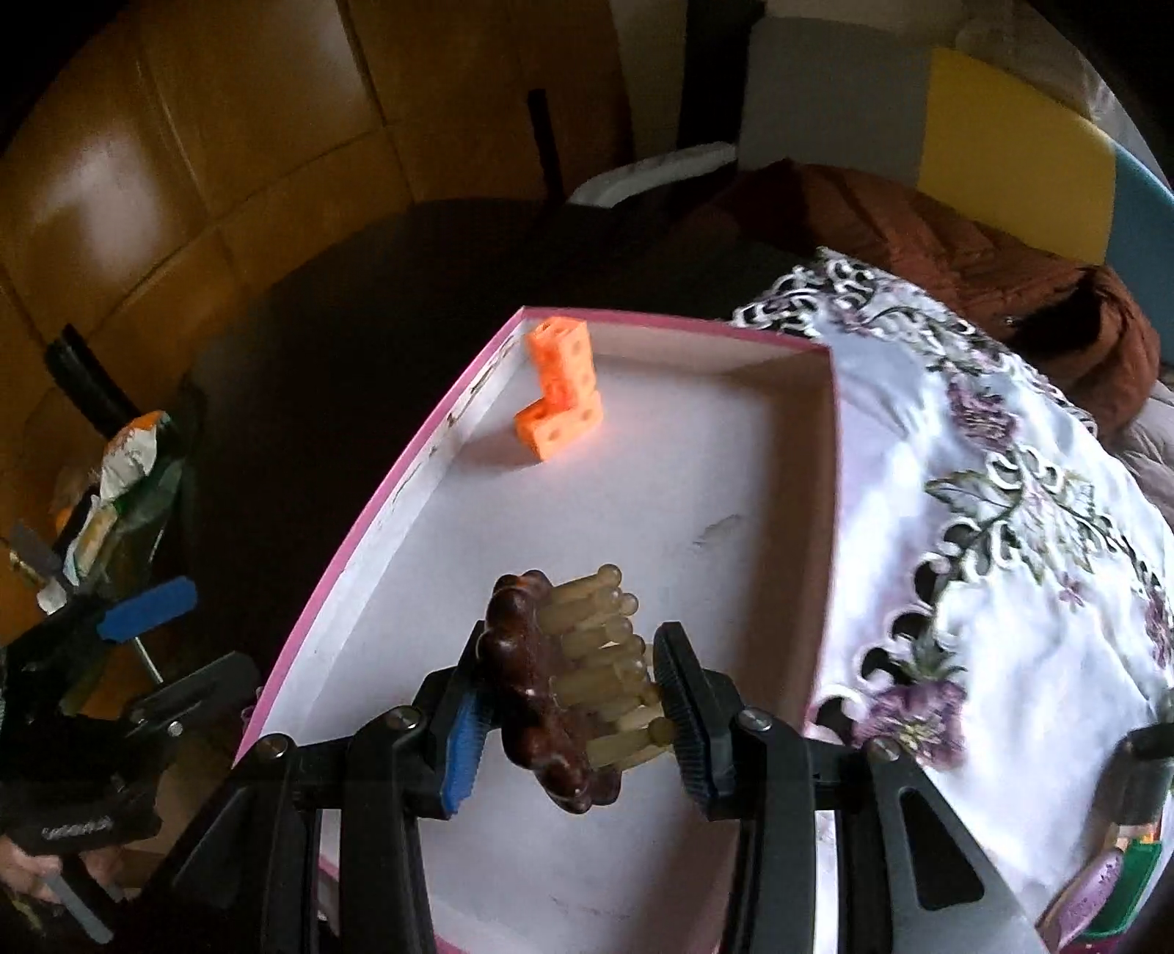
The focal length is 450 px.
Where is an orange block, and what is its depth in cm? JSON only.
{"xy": [544, 428], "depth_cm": 20.7}
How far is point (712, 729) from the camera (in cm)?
7.2
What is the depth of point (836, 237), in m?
0.410
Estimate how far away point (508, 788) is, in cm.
13.9
